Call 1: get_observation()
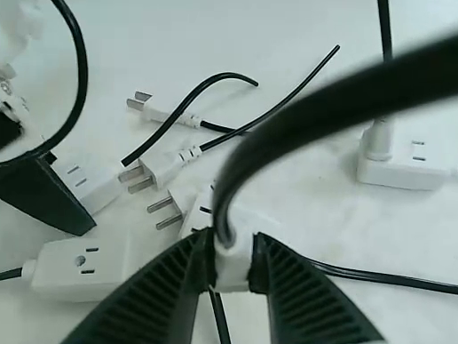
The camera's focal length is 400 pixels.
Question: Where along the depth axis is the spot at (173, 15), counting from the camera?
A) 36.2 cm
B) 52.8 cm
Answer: A) 36.2 cm

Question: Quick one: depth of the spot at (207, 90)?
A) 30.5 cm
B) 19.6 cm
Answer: A) 30.5 cm

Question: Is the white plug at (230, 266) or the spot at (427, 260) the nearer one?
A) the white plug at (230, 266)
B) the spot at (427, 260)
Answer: A) the white plug at (230, 266)

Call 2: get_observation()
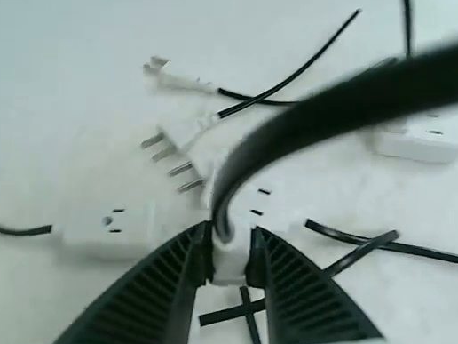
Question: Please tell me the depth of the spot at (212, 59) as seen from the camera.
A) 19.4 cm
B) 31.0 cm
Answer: B) 31.0 cm

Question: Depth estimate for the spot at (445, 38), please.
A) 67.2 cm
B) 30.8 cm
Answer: B) 30.8 cm

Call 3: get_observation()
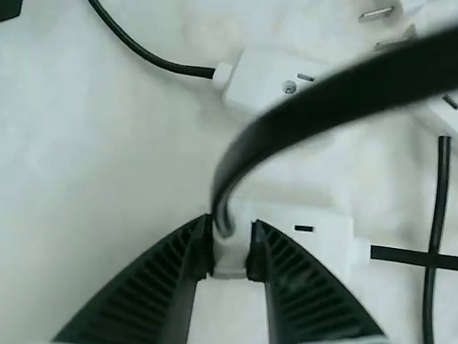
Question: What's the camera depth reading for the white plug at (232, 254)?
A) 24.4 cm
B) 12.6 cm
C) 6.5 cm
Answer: B) 12.6 cm

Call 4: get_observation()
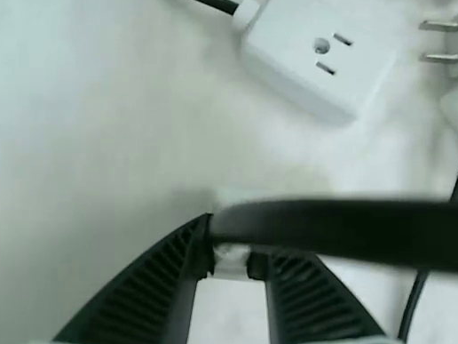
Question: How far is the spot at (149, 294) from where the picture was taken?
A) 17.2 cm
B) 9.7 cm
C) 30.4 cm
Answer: B) 9.7 cm

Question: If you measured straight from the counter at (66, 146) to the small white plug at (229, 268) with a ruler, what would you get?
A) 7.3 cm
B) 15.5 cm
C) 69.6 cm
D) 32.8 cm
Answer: A) 7.3 cm

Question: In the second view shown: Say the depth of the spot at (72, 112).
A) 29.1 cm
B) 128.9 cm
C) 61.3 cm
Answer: A) 29.1 cm

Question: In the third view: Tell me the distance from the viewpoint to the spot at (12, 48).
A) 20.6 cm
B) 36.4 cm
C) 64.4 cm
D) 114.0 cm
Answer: A) 20.6 cm

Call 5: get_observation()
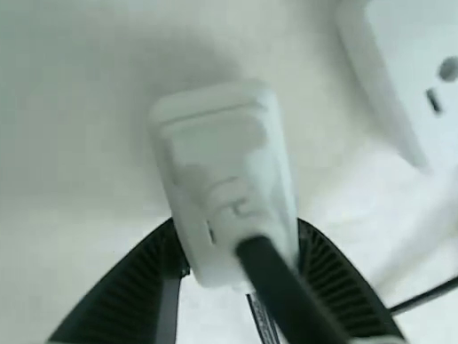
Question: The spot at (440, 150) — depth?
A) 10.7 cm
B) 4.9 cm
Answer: A) 10.7 cm

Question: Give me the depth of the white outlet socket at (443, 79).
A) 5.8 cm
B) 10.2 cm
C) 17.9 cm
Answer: B) 10.2 cm

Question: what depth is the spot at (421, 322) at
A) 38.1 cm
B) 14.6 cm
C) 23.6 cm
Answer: B) 14.6 cm

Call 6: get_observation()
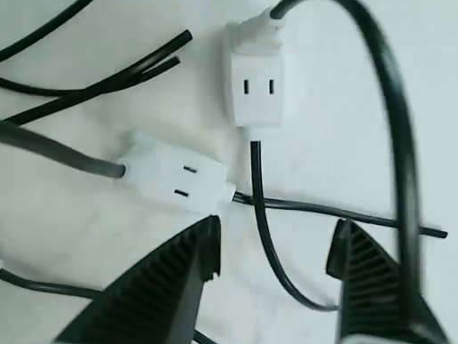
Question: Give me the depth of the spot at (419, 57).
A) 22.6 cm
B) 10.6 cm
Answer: A) 22.6 cm

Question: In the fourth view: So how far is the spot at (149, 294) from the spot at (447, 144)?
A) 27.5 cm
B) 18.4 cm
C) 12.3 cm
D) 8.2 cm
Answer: C) 12.3 cm

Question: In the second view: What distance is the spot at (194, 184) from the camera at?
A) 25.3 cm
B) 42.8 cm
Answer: A) 25.3 cm

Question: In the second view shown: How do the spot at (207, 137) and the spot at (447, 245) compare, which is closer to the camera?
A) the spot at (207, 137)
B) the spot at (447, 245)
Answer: B) the spot at (447, 245)

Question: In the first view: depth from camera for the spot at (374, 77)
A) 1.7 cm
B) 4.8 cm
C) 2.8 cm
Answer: B) 4.8 cm

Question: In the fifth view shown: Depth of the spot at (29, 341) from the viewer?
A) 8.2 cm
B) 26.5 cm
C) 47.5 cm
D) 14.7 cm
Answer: D) 14.7 cm

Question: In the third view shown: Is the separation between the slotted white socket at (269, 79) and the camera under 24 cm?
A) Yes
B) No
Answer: A) Yes

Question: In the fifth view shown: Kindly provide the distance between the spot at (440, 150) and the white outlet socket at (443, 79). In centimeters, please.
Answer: 1.9 cm.

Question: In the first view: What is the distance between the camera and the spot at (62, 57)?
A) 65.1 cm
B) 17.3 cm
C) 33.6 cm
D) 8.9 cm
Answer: C) 33.6 cm

